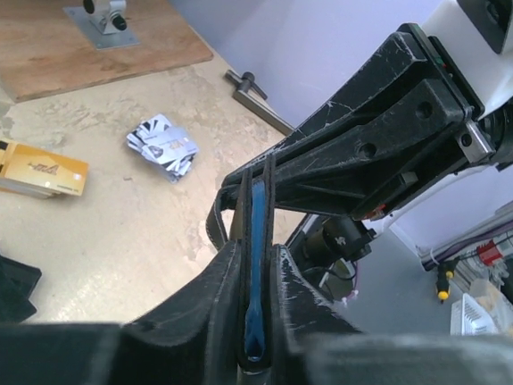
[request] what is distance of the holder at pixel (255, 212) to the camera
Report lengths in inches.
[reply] About 5.3 inches.
